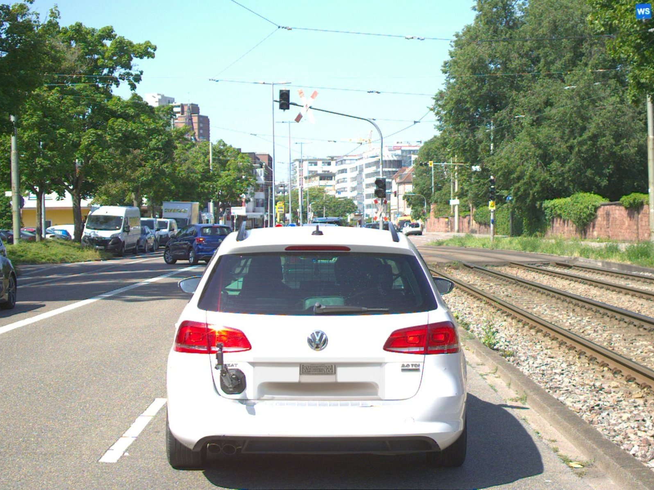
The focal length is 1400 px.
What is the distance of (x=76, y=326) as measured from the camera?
19551 millimetres

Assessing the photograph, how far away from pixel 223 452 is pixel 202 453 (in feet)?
0.38

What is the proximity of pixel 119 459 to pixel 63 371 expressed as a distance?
5073 mm

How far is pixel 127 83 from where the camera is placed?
74269mm

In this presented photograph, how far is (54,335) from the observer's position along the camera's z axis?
18015 mm

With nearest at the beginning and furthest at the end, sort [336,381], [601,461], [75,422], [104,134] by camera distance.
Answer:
1. [336,381]
2. [601,461]
3. [75,422]
4. [104,134]

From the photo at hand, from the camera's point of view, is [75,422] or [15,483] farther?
[75,422]

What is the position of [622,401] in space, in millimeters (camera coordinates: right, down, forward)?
(2405, 1267, 11378)

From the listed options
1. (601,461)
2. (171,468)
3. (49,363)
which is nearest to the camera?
(171,468)

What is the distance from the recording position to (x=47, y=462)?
8555mm

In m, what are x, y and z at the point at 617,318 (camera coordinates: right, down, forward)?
(4.48, 1.12, 21.55)

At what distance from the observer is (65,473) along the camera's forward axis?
827 cm

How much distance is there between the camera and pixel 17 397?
38.2 ft

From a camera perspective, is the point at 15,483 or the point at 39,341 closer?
the point at 15,483

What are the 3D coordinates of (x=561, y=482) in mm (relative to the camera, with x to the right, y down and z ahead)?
(1356, 1366, 8077)

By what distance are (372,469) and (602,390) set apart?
4.49 metres

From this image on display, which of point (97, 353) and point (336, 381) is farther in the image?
point (97, 353)

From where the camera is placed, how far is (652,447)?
29.6 feet

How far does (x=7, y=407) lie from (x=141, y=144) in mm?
69037

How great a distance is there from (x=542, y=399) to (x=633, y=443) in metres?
2.12

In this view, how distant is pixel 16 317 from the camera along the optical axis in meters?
21.3

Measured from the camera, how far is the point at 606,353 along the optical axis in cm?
1524

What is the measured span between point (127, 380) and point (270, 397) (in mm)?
5908
